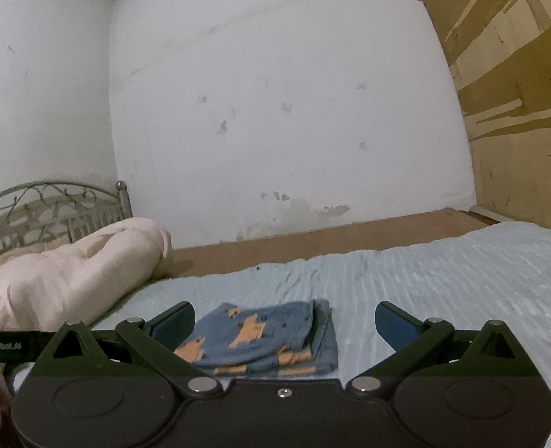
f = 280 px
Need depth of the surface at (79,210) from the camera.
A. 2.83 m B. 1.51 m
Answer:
B.
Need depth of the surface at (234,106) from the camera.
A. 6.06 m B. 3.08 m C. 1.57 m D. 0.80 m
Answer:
C.
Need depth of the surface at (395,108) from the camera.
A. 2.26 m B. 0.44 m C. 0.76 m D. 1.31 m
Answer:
D.
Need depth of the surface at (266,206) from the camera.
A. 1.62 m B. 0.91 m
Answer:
A.
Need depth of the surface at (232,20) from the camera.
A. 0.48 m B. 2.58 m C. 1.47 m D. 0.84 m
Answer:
C.
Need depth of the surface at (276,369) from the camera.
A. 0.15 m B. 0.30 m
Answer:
B.
